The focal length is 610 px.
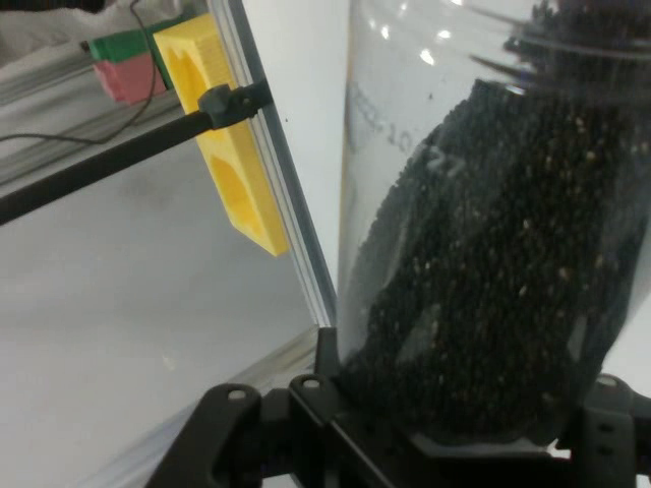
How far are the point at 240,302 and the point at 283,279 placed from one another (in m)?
0.069

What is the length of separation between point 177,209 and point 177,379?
39.0 cm

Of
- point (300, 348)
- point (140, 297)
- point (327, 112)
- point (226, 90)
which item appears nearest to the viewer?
point (327, 112)

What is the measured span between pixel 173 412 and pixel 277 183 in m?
0.308

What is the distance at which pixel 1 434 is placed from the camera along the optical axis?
74.9 cm

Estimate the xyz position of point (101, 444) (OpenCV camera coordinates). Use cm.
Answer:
(-25.8, 23.2, 71.6)

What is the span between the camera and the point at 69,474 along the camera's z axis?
2.269 feet

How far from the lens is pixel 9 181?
1323mm

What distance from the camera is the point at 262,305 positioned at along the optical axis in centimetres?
84.7

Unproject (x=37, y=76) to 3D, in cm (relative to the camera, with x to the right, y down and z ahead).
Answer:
(-79.5, -46.1, 171.4)

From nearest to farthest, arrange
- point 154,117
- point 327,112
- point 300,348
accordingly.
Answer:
point 327,112 < point 300,348 < point 154,117

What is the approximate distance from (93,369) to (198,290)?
177mm

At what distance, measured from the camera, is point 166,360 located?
801 millimetres

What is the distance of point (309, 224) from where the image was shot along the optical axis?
651 millimetres

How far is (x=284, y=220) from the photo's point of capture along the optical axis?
2.174 feet

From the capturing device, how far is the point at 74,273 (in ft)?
3.223

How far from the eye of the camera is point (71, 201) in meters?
1.170

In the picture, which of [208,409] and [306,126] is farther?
[306,126]

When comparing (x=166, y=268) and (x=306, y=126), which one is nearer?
(x=306, y=126)

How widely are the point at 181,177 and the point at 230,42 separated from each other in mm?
615

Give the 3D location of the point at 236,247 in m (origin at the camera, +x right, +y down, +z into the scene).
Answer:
(-0.139, 0.006, 0.959)

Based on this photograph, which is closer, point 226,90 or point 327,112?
point 327,112

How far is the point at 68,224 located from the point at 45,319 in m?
0.253
